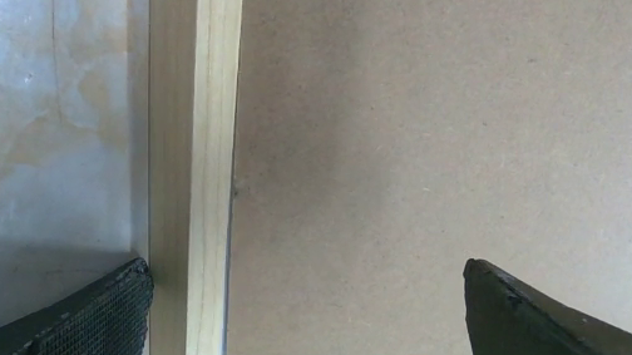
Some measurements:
Query: whats the distance to the brown board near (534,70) from the gripper fingers
Use mm. Answer in a sentence.
Result: It's 108 millimetres.
